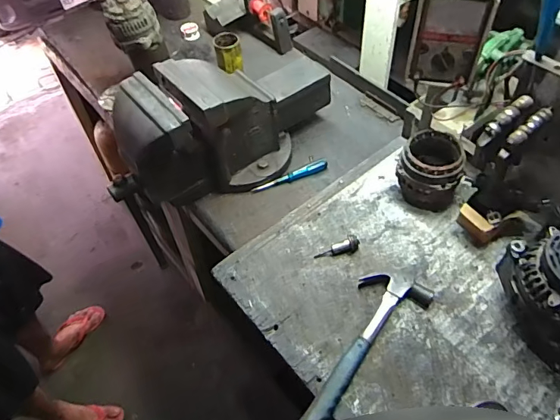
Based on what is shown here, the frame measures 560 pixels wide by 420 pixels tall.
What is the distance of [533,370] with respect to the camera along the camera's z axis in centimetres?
72.3

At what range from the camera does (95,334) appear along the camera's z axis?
174.6 cm

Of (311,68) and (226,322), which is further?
(226,322)

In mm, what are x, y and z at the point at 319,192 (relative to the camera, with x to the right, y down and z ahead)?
(94, -40, 1024)

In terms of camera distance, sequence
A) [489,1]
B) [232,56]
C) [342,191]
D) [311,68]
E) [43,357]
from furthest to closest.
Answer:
[43,357] > [232,56] > [311,68] > [342,191] > [489,1]

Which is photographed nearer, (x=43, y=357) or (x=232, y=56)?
(x=232, y=56)

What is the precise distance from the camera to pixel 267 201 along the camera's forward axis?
1040mm

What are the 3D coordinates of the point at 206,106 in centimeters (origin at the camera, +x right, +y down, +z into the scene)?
(-14.0, -19.8, 83.8)

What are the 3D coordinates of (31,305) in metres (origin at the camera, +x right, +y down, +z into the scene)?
(-0.770, 0.295, 1.372)

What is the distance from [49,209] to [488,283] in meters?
2.04

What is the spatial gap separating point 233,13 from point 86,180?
134.7 centimetres

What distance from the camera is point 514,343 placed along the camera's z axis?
758 mm

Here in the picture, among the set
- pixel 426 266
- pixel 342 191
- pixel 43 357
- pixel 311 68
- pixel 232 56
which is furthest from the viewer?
pixel 43 357

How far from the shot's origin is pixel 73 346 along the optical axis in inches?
66.33

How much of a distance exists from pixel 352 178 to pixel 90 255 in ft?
4.62

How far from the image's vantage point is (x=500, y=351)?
751 millimetres

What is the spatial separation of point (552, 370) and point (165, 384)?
1294 mm

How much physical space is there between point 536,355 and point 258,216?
612 mm

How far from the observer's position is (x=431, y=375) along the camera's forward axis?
73.2cm

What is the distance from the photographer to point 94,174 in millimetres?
2365

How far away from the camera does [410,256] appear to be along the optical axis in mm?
881

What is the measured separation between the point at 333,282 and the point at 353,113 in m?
0.58

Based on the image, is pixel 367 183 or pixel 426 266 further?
pixel 367 183
